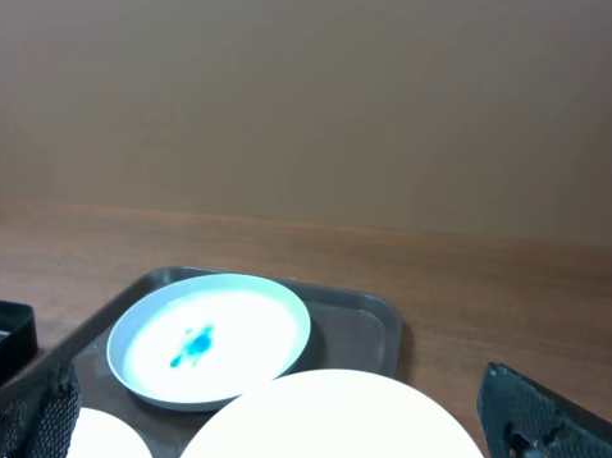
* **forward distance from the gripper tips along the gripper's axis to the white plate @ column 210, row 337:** 245 millimetres
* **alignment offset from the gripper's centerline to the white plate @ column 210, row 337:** 67 millimetres to the left / 187 millimetres down
